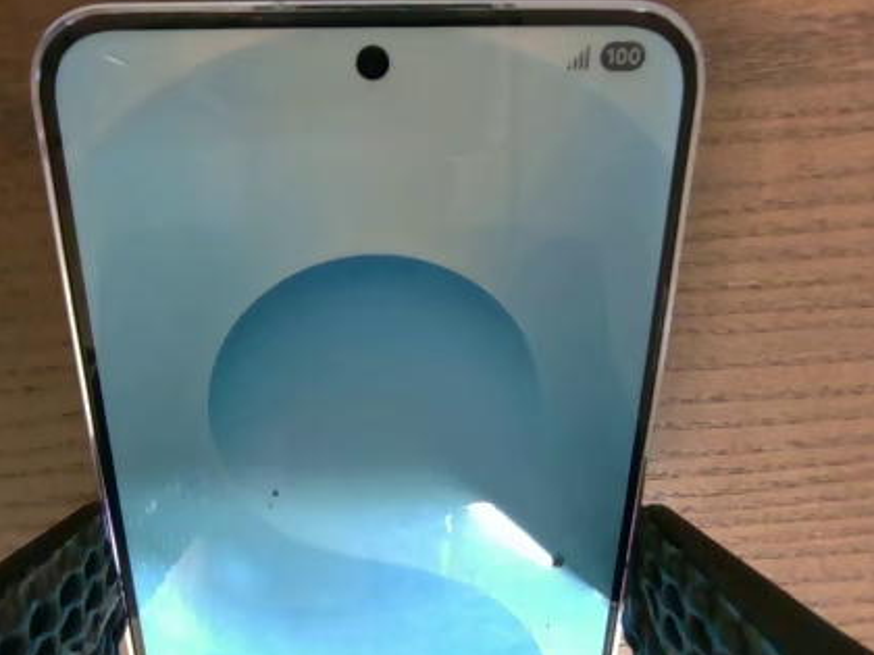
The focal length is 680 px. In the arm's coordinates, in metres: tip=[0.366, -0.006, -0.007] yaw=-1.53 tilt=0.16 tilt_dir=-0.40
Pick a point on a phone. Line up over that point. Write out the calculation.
Phone: pixel (369, 181)
Going straight down, the gripper lands at: (360, 548)
Error right in the image: about -0.001 m
Error up in the image: about 0.052 m
Image right, in the arm's axes = (cos(yaw), sin(yaw)) = (cos(-1.53), sin(-1.53)) = (0.041, -0.999)
Image up, in the arm's axes = (-sin(yaw), cos(yaw)) = (0.999, 0.041)
Move = error right * image right + error up * image up = -0.001 * (0.041, -0.999) + 0.052 * (0.999, 0.041) = (0.052, 0.003) m
New position = tip + move = (0.366, -0.006) + (0.052, 0.003) = (0.418, -0.003) m
Distance to move = sqrt(0.052^2 + 0.003^2) = 0.052 m
Lined up to begin with (within 0.02 m)? 0.052 >= 0.02, so no
